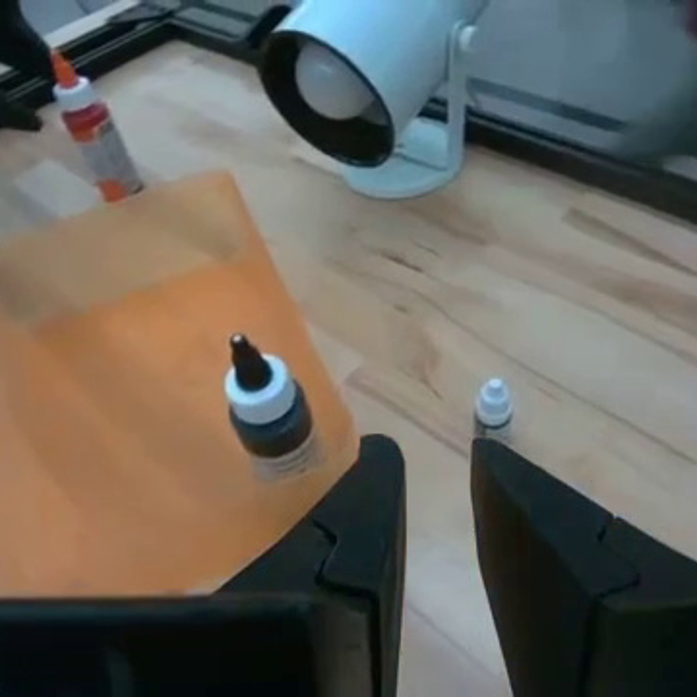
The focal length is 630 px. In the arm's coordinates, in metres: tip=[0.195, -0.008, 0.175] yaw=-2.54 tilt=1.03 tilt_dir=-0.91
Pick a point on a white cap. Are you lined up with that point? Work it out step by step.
White cap: pixel (494, 405)
Where the gripper would land if lowered vertically: (447, 694)
Offset right in the picture ≈ 0.032 m
Offset up in the picture ≈ 0.124 m
Picture right, in the arm's axes = (cos(yaw), sin(yaw)) = (cos(-2.54), sin(-2.54)) = (-0.824, -0.566)
Picture up, in the arm's axes = (-sin(yaw), cos(yaw)) = (0.566, -0.824)
Move = offset right · picture right + offset up · picture up = 0.032 · (-0.824, -0.566) + 0.124 · (0.566, -0.824) = (0.044, -0.120) m
Goal = tip + move = (0.195, -0.008) + (0.044, -0.120) = (0.239, -0.128) m
Length of the move = √(0.044² + (-0.120)²) = 0.128 m
Lined up (within 0.02 m)? 0.128 ≥ 0.02, so no
